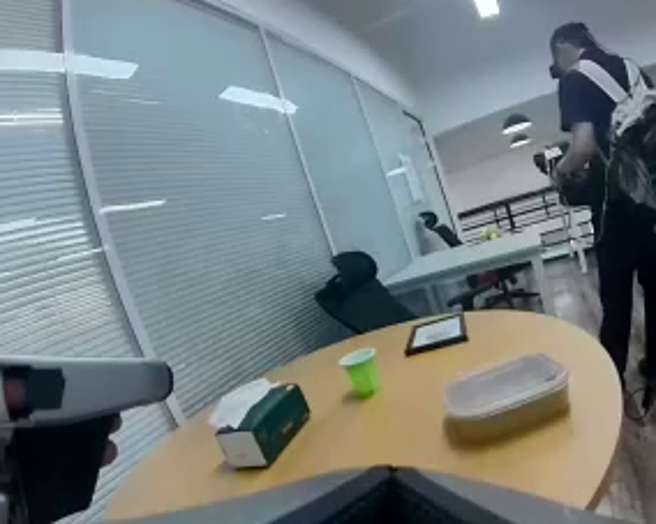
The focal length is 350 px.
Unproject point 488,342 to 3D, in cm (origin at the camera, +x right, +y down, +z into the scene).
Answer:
(33.3, 16.7, 66.2)

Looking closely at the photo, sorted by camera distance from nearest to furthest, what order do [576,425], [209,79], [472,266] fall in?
[576,425] < [209,79] < [472,266]

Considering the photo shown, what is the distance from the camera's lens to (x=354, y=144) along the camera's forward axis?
2.48 metres

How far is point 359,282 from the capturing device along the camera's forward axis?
1603 millimetres

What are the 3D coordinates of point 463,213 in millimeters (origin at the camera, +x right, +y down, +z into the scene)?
(1850, -705, 4595)

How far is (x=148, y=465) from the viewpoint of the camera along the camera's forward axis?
2.221 feet

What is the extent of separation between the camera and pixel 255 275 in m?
1.39

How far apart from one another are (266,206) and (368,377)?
3.567ft

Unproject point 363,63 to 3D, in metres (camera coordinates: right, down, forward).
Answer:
(0.283, -1.876, 3.100)

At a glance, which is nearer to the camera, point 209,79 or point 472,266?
point 209,79

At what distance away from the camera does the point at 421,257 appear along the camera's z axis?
2.76m

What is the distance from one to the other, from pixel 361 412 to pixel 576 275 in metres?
3.52

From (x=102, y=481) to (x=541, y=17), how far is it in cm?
528.1

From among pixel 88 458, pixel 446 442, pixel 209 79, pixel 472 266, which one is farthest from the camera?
pixel 472 266

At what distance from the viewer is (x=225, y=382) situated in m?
1.13

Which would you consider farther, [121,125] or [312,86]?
[312,86]

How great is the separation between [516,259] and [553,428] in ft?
4.89

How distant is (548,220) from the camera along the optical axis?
3.79m

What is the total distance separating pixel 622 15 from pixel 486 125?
87.40 inches

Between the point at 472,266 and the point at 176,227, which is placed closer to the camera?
the point at 176,227

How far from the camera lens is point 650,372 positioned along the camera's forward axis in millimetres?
1115

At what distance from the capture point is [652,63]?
2742 millimetres

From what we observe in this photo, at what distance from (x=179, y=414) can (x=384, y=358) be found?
2.086ft
